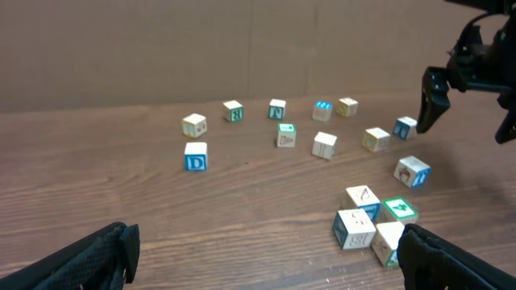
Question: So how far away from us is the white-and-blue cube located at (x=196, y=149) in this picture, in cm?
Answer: 37.8 cm

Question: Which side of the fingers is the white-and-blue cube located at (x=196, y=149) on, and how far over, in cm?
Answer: Left: 9.0 cm

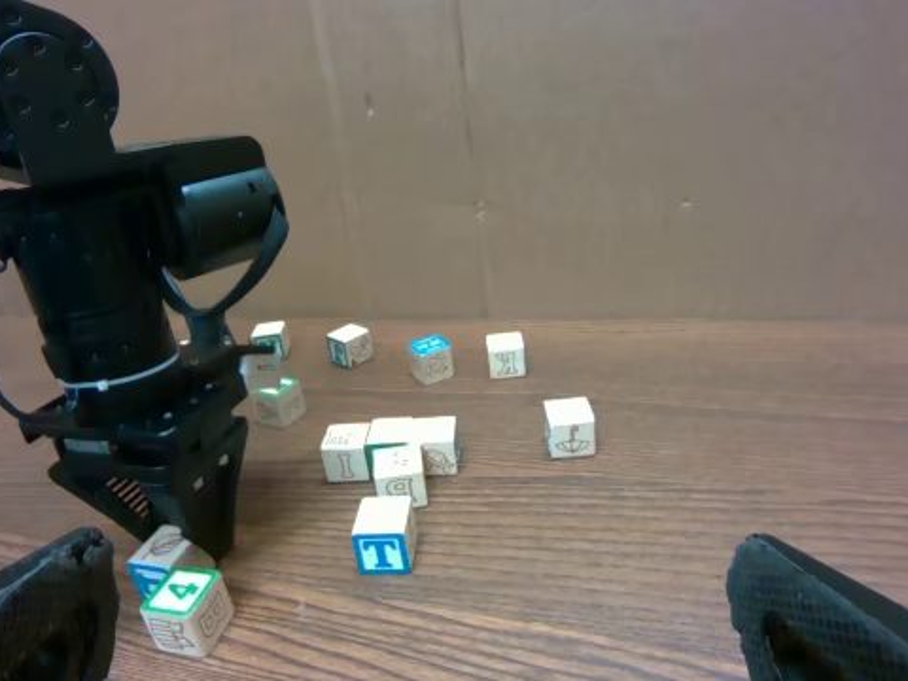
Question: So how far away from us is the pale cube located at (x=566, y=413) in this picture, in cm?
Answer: 41.5 cm

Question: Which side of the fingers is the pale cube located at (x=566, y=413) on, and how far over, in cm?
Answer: Right: 8.6 cm

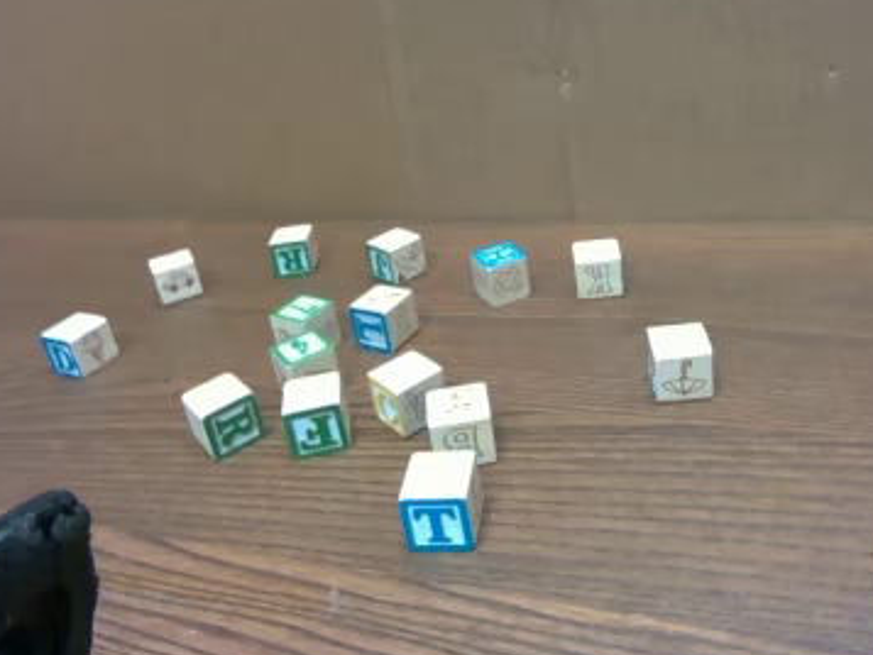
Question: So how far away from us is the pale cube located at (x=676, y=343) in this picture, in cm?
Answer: 41.1 cm

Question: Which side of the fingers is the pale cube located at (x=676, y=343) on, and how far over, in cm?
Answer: Right: 8.5 cm

